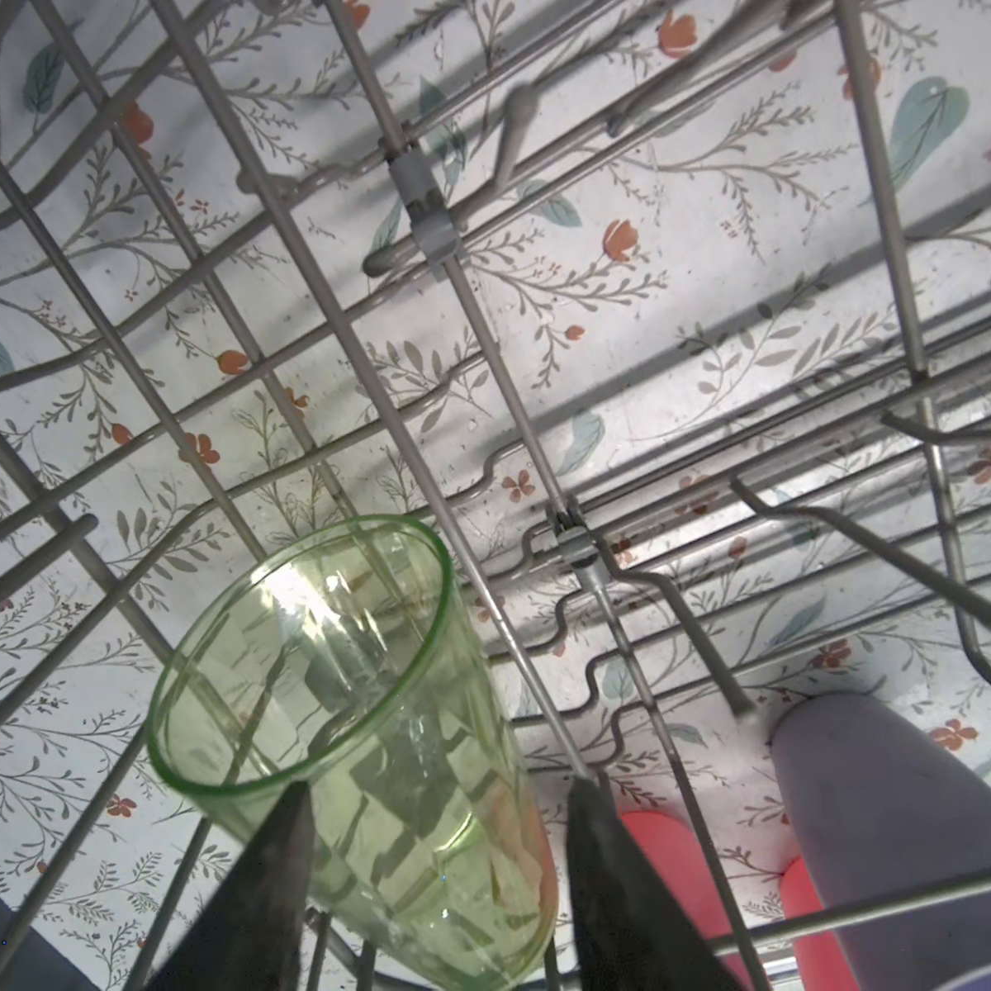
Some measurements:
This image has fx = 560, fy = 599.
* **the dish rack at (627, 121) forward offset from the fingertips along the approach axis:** 13.2 cm
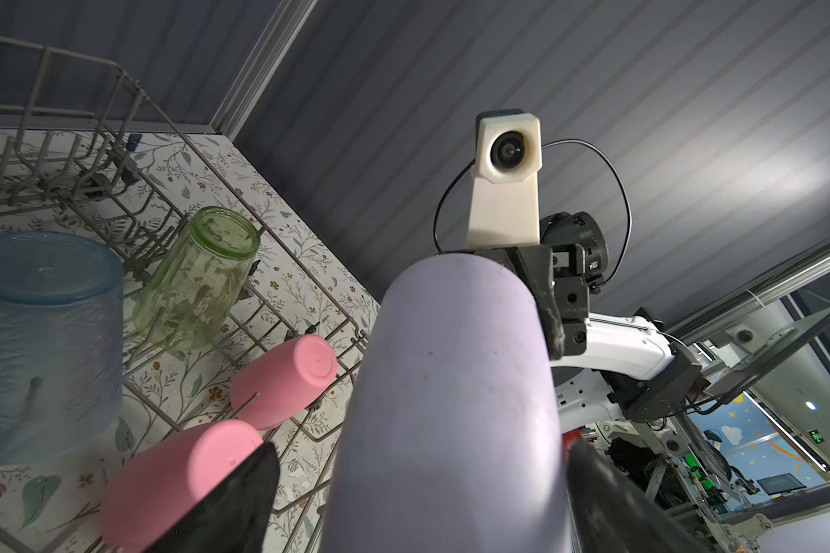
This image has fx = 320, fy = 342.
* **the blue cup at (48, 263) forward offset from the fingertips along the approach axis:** 11.2 cm
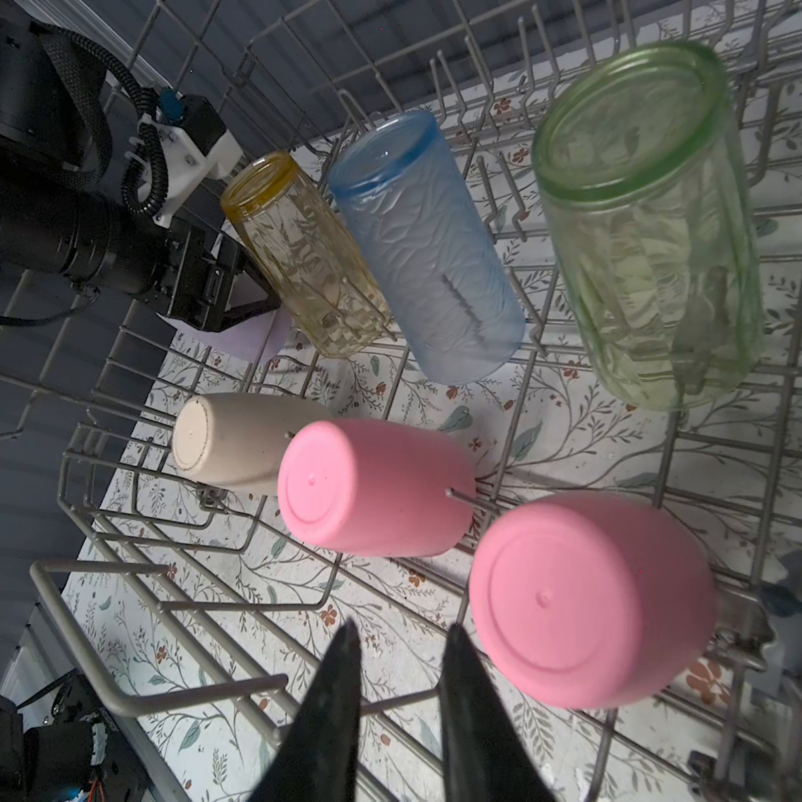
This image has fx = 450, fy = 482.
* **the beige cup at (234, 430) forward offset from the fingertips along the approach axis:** 18.9 cm
